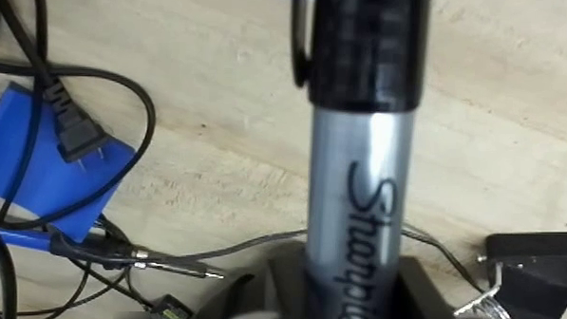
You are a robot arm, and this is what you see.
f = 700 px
Depth estimate for the marker at <363, 180>, please. [metres] Return JSON.
Answer:
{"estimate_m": 0.146}
Quick check: how far is the spot at <218, 80> from the marker at <363, 180>? [metres] Return JSON.
Answer:
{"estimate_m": 0.210}
Estimate the camera's range to the spot at <218, 80>. [metres] Return JSON.
Answer:
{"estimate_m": 0.346}
From where this photo was taken, how far away is the spot at <255, 287>? [metres] Return JSON.
Answer:
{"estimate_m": 0.441}
Which one's nearer, the spot at <24, 35> or the spot at <487, 282>? Return JSON.
Answer:
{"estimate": "spot at <24, 35>"}
